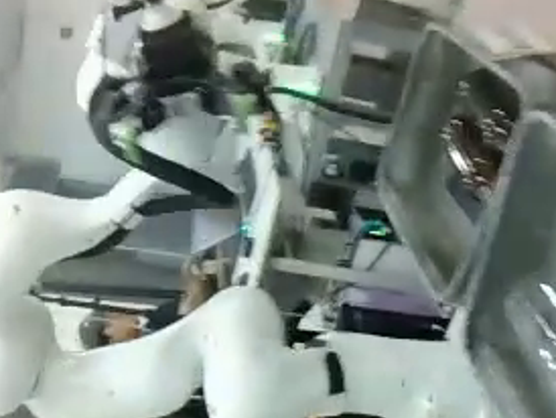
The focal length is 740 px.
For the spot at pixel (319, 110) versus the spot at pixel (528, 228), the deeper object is the spot at pixel (319, 110).
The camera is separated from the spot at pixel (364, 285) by 8.4 ft.
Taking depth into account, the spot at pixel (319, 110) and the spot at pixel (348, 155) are 1.3 ft apart.
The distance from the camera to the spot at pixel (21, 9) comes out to 16.9 ft.
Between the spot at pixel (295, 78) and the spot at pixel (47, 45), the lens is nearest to the spot at pixel (295, 78).
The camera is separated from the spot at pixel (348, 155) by 8.5 ft.
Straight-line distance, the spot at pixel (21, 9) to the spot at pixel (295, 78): 11.6 ft.
